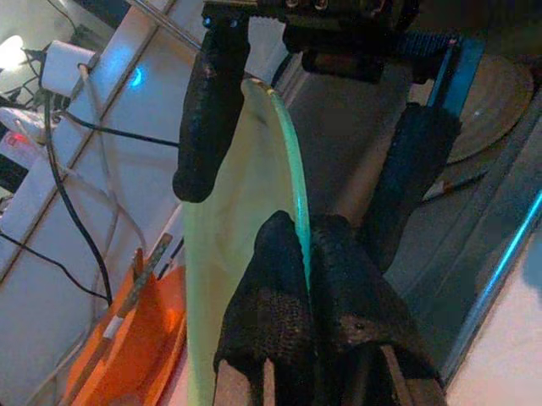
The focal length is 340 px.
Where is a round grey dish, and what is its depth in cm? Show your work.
Location: (488, 110)
Edge pixels: (479, 153), (512, 62)
Size in the image = sqrt((512 - 479)^2 + (153 - 62)^2) = 97 px
True size ≈ 11.4 cm
Distance = focal length * true size / size in the image = 340 * 11.4 / 97 = 40.0 cm
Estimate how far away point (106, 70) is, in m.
0.46
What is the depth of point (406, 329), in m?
0.06
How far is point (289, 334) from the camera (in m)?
0.06
